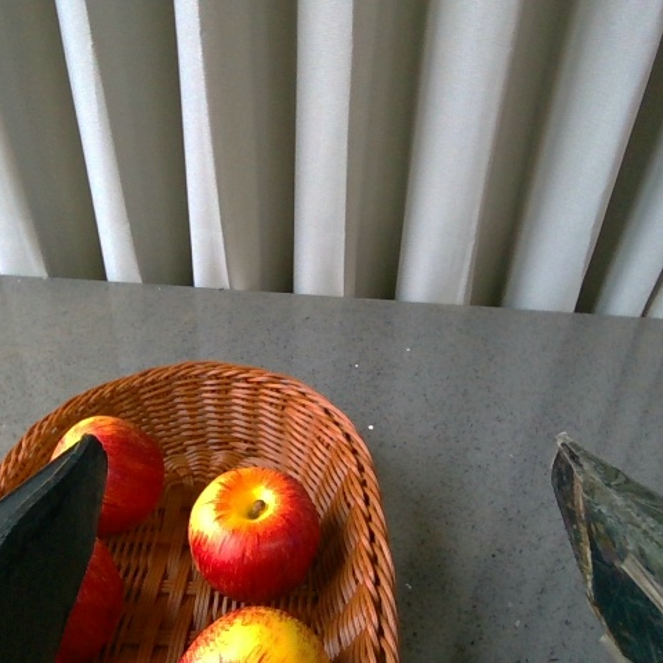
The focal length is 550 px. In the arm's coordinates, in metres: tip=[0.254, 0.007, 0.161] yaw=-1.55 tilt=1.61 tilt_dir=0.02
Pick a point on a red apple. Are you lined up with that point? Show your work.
Red apple: at (254, 528)
Going straight down, the gripper lands: below the image
Error right in the image ≈ -0.016 m
Error up in the image ≈ 0.127 m
Image right, in the arm's axes = (cos(yaw), sin(yaw)) = (cos(-1.55), sin(-1.55)) = (0.021, -1.000)
Image up, in the arm's axes = (-sin(yaw), cos(yaw)) = (1.000, 0.021)
Move = error right × image right + error up × image up = -0.016 × (0.021, -1.000) + 0.127 × (1.000, 0.021) = (0.127, 0.019) m
Target = tip + move = (0.254, 0.007) + (0.127, 0.019) = (0.381, 0.026) m
Length of the move = √(0.127² + 0.019²) = 0.128 m
Lined up (within 0.02 m)? 0.128 ≥ 0.02, so no
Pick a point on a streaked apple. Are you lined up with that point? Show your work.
Streaked apple: at (254, 634)
Going straight down, the gripper lands: below the image
Error right in the image ≈ -0.015 m
Error up in the image ≈ 0.064 m
Image right, in the arm's axes = (cos(yaw), sin(yaw)) = (cos(-1.55), sin(-1.55)) = (0.021, -1.000)
Image up, in the arm's axes = (-sin(yaw), cos(yaw)) = (1.000, 0.021)
Move = error right × image right + error up × image up = -0.015 × (0.021, -1.000) + 0.064 × (1.000, 0.021) = (0.064, 0.016) m
Target = tip + move = (0.254, 0.007) + (0.064, 0.016) = (0.318, 0.023) m
Length of the move = √(0.064² + 0.016²) = 0.066 m
Lined up (within 0.02 m)? 0.066 ≥ 0.02, so no
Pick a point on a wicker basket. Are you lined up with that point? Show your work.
Wicker basket: at (217, 417)
Going straight down, the gripper lands: below the image
Error right in the image ≈ -0.050 m
Error up in the image ≈ 0.276 m
Image right, in the arm's axes = (cos(yaw), sin(yaw)) = (cos(-1.55), sin(-1.55)) = (0.021, -1.000)
Image up, in the arm's axes = (-sin(yaw), cos(yaw)) = (1.000, 0.021)
Move = error right × image right + error up × image up = -0.050 × (0.021, -1.000) + 0.276 × (1.000, 0.021) = (0.275, 0.056) m
Target = tip + move = (0.254, 0.007) + (0.275, 0.056) = (0.529, 0.063) m
Length of the move = √(0.275² + 0.056²) = 0.281 m
Lined up (within 0.02 m)? 0.281 ≥ 0.02, so no
